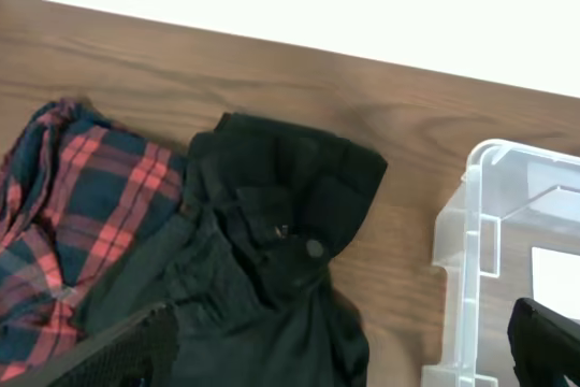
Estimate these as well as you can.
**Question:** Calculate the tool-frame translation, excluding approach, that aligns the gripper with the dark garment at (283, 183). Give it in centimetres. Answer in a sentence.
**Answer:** Aligning the claw with the dark garment at (283, 183) in the tool frame takes 5.3 centimetres left and 7.3 centimetres down.

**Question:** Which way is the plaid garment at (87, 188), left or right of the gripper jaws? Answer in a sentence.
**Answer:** Relative to the end effector, the plaid garment at (87, 188) falls on the left.

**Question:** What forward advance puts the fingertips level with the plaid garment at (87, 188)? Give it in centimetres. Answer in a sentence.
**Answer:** The remaining forward travel before the fingers are even with the plaid garment at (87, 188) is 24.1 centimetres.

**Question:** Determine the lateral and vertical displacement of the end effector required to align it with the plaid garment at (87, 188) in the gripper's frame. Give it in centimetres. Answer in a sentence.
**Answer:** In the gripper frame, pointing the fingers straight at the plaid garment at (87, 188) calls for a shift of 24.8 centimetres left and 7.5 centimetres down.

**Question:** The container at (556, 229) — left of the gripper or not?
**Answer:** No.

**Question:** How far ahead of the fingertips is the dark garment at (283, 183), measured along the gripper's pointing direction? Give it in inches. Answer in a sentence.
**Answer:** Along the gripper's pointing direction, the dark garment at (283, 183) lies ahead of the fingertips by 9.8 inches.

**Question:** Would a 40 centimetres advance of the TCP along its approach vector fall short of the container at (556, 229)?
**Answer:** No.

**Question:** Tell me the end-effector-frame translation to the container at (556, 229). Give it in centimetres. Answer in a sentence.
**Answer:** In the end effector's own frame, reaching the container at (556, 229) takes a move of 25.8 centimetres right, 14.2 centimetres down and 27.5 centimetres forward.

